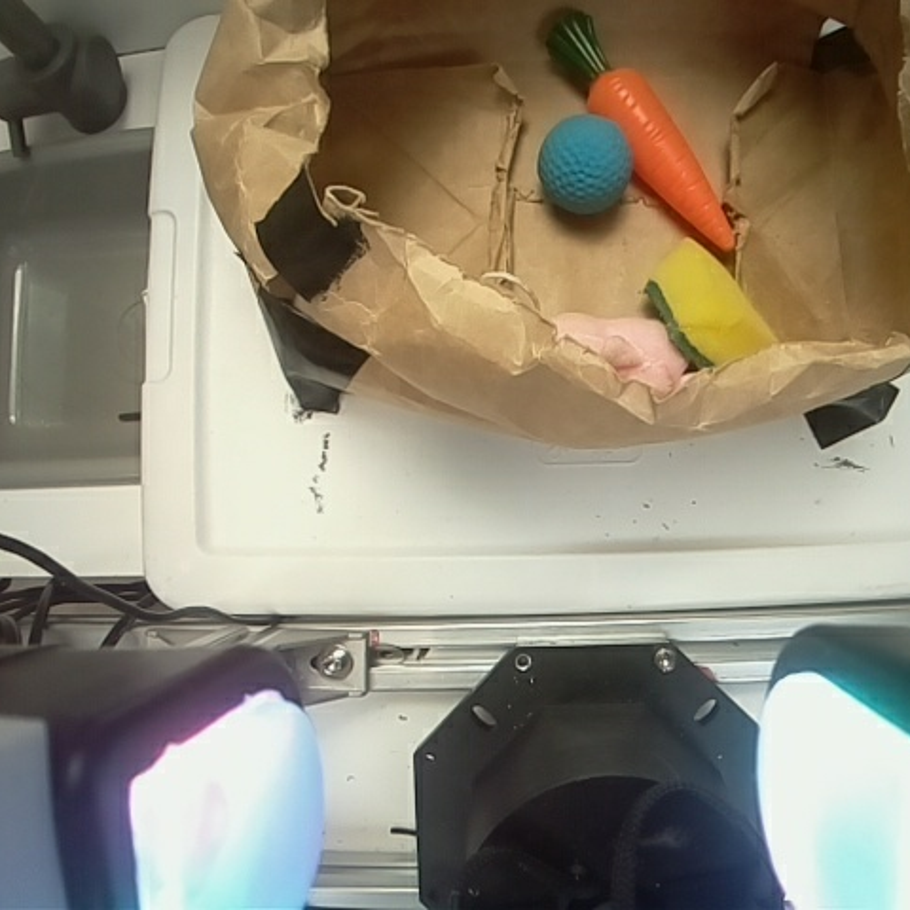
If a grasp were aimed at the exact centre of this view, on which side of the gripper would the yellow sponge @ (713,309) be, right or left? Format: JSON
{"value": "right"}
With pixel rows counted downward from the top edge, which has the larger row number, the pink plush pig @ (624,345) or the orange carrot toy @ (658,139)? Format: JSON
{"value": "the pink plush pig"}
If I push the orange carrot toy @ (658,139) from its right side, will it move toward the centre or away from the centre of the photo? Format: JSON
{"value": "toward the centre"}
